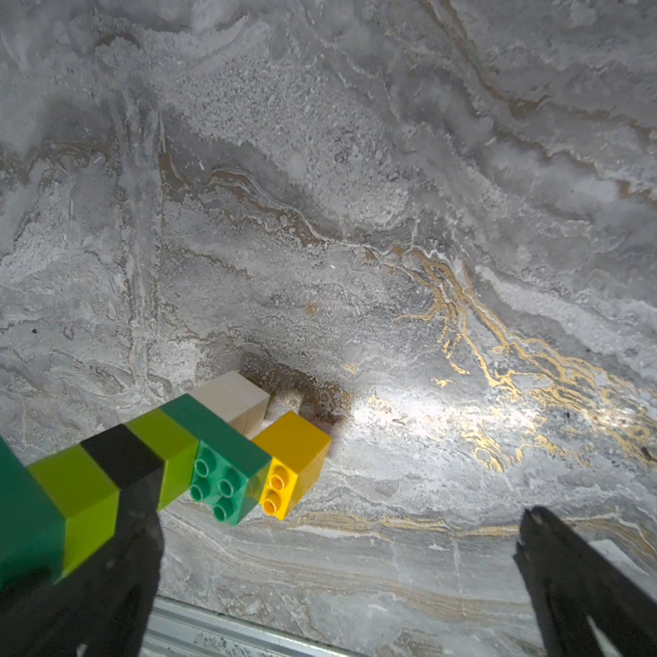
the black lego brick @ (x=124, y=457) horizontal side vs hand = left
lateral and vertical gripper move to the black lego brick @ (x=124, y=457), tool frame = left by 99 millimetres, down by 35 millimetres
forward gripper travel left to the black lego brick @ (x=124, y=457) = 56 millimetres
